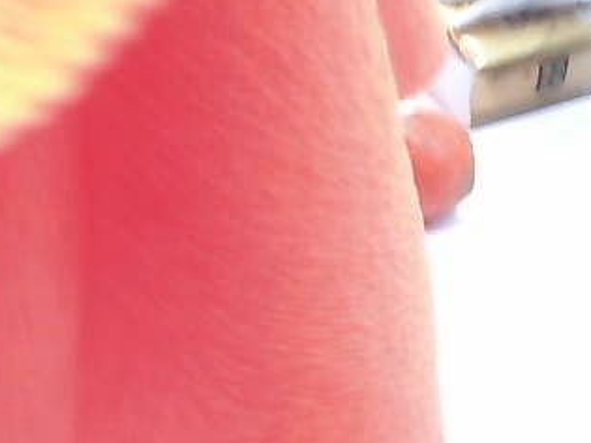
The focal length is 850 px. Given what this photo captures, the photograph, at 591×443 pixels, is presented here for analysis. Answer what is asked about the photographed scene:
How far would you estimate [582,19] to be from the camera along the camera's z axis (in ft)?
2.20

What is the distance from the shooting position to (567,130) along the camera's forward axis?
668 millimetres

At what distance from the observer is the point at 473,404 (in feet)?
1.57

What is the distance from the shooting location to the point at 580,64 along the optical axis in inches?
26.42

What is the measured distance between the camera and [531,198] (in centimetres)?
61.0

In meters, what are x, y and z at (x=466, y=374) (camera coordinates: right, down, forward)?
(0.099, 0.089, 0.494)

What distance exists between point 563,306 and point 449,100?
21.6cm

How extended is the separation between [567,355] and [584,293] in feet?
0.18

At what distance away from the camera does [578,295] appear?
53.9 cm

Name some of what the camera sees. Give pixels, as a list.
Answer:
- hanging cloth (145, 231)

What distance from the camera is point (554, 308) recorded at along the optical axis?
0.53 m

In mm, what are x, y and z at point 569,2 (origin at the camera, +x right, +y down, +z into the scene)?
(212, -169, 672)

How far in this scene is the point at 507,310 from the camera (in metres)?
0.53
